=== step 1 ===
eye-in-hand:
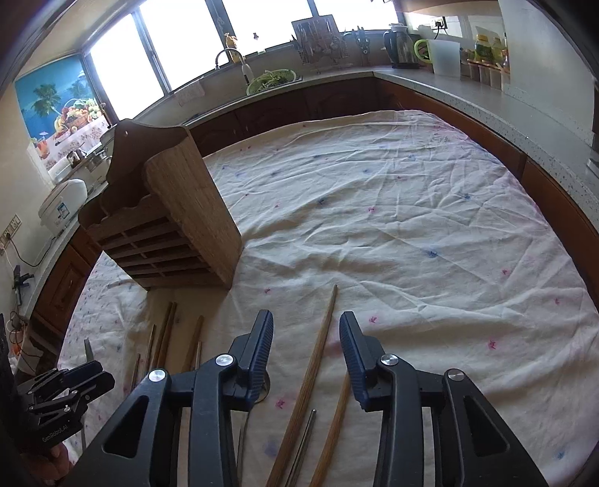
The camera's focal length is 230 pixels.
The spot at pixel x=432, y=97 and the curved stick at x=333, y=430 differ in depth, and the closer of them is the curved stick at x=333, y=430.
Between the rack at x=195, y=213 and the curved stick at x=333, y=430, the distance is 7.4 in.
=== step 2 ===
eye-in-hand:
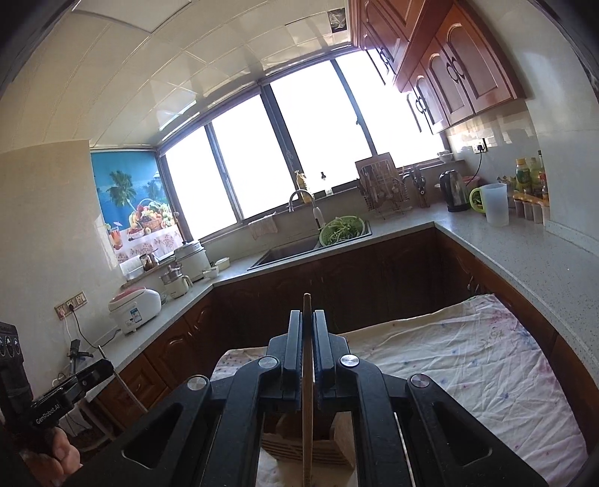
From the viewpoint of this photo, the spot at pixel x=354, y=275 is 49.1 in away.
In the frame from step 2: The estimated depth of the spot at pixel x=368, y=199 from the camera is 57.0 in.
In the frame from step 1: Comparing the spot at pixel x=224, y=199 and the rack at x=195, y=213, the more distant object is the spot at pixel x=224, y=199.
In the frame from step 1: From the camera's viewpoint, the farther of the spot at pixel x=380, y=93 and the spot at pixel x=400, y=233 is the spot at pixel x=380, y=93.
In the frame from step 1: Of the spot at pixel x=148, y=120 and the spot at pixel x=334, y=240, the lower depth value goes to the spot at pixel x=334, y=240.
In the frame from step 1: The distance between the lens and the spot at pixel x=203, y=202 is 7.1 in.
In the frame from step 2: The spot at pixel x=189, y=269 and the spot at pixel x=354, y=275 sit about 49.3 in from each other.
